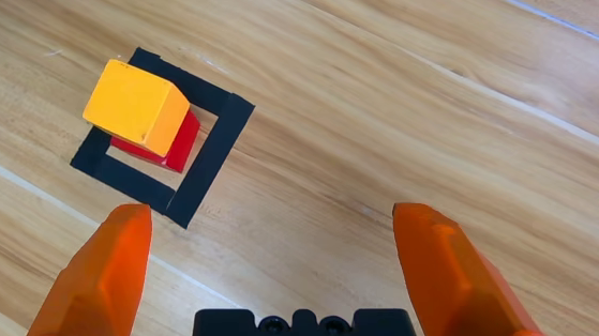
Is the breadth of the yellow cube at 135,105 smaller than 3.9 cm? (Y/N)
N
